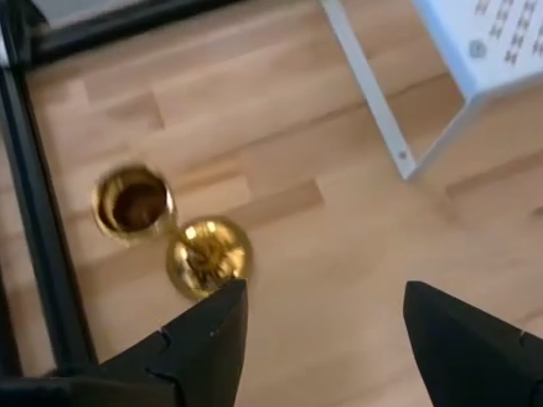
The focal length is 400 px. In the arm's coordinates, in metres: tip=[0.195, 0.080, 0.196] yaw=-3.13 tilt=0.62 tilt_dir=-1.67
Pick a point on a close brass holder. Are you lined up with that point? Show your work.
Close brass holder: at (208, 250)
Going straight down, the gripper lands at: (285, 322)
Offset right in the image ≈ -0.060 m
Offset up in the image ≈ 0.054 m
Image right, in the arm's axes = (cos(yaw), sin(yaw)) = (cos(-3.13), sin(-3.13)) = (-1.000, -0.012)
Image up, in the arm's axes = (-sin(yaw), cos(yaw)) = (0.012, -1.000)
Move = offset right * image right + offset up * image up = -0.060 * (-1.000, -0.012) + 0.054 * (0.012, -1.000) = (0.061, -0.053) m
Target = tip + move = (0.195, 0.080) + (0.061, -0.053) = (0.256, 0.027) m
Length of the move = sqrt(0.061^2 + (-0.053)^2) = 0.081 m
Lined up (within 0.02 m)? 0.081 >= 0.02, so no
